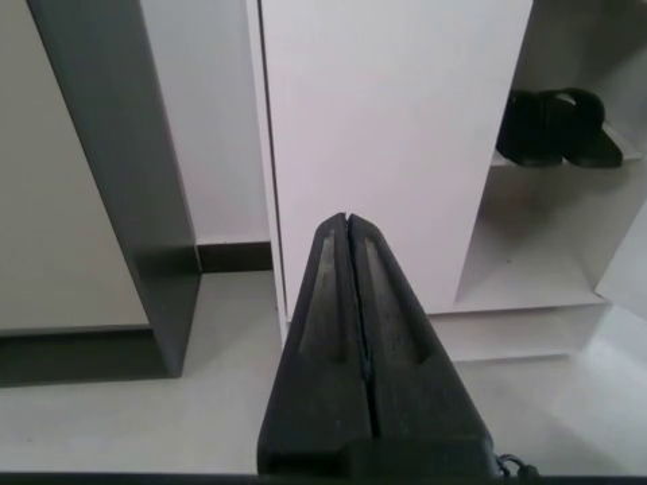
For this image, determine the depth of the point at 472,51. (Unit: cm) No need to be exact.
39 centimetres
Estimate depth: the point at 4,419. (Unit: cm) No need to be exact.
63 centimetres
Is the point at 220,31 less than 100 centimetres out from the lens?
yes
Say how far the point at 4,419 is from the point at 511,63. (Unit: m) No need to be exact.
0.78 metres
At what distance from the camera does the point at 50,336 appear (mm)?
651 millimetres
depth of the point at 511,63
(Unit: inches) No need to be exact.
16 inches
